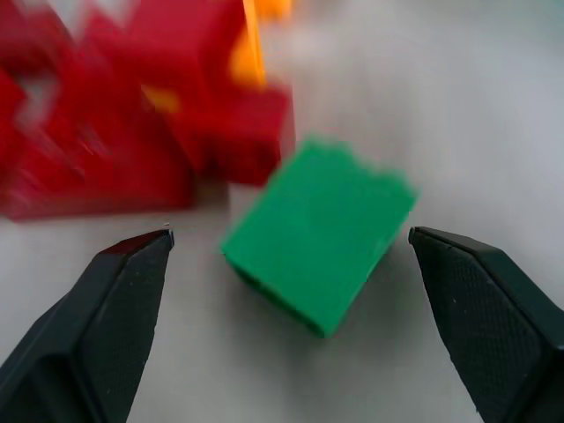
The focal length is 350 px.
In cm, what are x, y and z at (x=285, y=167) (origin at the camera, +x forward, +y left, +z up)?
(10.1, -0.3, 1.2)

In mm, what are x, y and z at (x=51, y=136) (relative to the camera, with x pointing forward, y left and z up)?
(112, 74, 24)

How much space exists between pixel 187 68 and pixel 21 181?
6.9cm

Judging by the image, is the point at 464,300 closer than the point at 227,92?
Yes

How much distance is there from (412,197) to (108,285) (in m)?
0.076

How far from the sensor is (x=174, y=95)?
0.333 feet

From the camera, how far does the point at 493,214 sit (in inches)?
4.42

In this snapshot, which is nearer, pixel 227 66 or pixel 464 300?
pixel 464 300

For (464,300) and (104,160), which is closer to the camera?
(464,300)

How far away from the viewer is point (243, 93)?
10.5 cm

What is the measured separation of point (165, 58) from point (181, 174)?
3.8 centimetres

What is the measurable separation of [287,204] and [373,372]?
0.051 m

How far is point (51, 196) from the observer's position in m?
0.110

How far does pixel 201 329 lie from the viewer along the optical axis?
0.104 meters

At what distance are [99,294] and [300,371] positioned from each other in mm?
61

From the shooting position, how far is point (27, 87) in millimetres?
147

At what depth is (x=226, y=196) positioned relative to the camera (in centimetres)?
12.5

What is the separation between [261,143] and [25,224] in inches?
3.84

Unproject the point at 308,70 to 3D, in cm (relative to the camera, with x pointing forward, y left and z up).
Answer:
(14.6, -1.3, 5.9)

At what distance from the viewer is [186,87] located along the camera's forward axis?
98 mm

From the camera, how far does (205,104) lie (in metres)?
0.103
